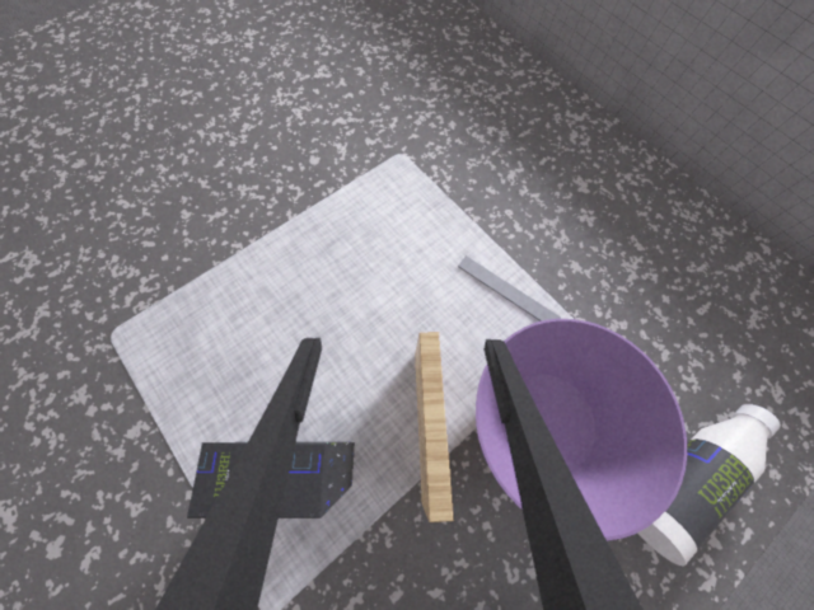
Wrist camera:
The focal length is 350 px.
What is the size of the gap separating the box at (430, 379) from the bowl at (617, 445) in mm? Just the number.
26
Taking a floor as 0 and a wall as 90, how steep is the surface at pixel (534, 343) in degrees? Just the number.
61
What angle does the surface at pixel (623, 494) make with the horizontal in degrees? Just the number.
61
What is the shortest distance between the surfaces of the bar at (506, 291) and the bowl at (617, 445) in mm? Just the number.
41
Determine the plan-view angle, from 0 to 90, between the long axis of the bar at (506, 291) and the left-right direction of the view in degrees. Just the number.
37
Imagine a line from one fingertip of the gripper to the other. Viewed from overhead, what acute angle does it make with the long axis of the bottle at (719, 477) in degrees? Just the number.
37
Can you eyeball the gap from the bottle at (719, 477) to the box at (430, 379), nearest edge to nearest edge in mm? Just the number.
165
